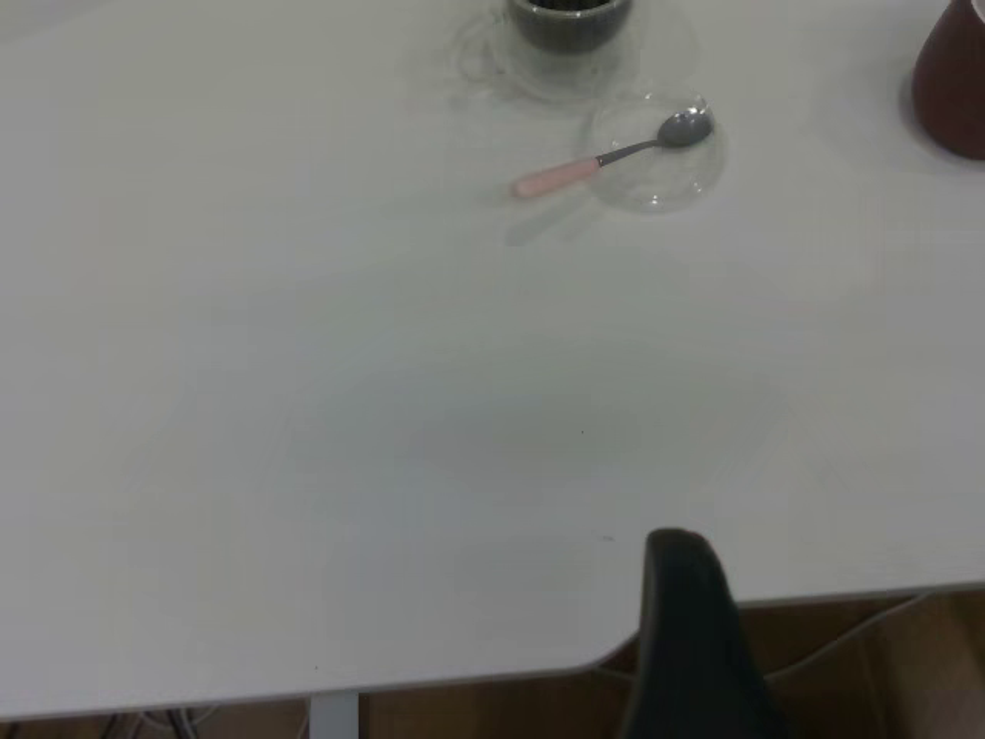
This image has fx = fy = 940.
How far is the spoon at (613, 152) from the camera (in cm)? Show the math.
True size ≈ 12.8 cm
Edges: (512, 186), (711, 120)
Size in pixels = √((711 - 512)² + (186 - 120)²) = 210 px
Depth = focal length × true size / size in pixels = 940 × 12.8 / 210 = 57.3 cm
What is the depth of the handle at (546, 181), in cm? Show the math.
True size ≈ 5.5 cm
Edges: (513, 191), (598, 166)
Size in pixels = √((598 - 513)² + (191 - 166)²) = 89 px
Depth = focal length × true size / size in pixels = 940 × 5.5 / 89 = 58.1 cm
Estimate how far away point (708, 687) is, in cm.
8.7
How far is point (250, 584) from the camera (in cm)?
47.1
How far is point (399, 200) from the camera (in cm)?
56.8
